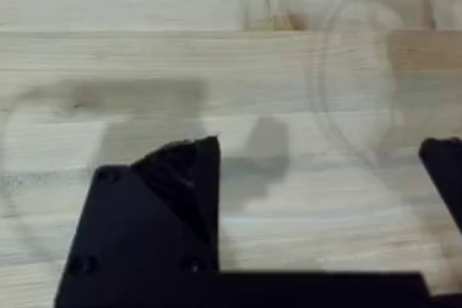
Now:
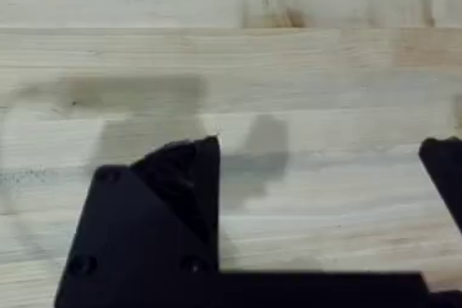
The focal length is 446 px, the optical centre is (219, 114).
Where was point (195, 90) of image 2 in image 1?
[196, 92]
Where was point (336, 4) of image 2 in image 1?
[337, 7]
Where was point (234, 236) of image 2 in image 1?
[236, 238]
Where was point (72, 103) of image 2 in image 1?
[74, 106]
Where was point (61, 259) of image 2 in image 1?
[63, 260]
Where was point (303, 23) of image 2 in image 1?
[304, 26]
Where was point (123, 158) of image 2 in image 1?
[123, 159]
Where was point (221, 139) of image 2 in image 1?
[221, 140]
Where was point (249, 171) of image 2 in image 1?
[251, 173]
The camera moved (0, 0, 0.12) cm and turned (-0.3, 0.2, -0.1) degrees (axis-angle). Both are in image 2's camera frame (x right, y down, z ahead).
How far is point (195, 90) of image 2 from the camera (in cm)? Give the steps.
Same point in image 1: (196, 92)
Lens distortion: small
Without the rotation = (196, 92) rotated by (0.3, -0.2, 0.1) degrees = (194, 90)
Disparity in x = 194 - 195 = -1 px, too small to triangulate
Estimated depth ≈ 47.5 cm
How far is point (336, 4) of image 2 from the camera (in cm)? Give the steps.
Same point in image 1: (337, 7)
Lens distortion: small
Without the rotation = (337, 7) rotated by (0.3, -0.2, 0.1) degrees = (336, 5)
Disparity in y = 5 - 4 = 1 px, too small to triangulate
Estimated depth ≈ 50.7 cm
